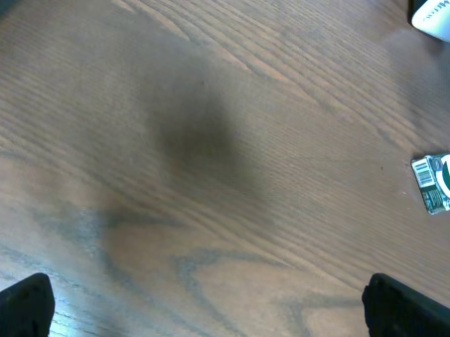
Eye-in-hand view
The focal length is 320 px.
### Euclidean distance, fingertips → the green packet (inches)? Answer in JSON.
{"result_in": 16}

### Euclidean distance, fingertips → the white barcode label (inches)? Answer in JSON.
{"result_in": 15}

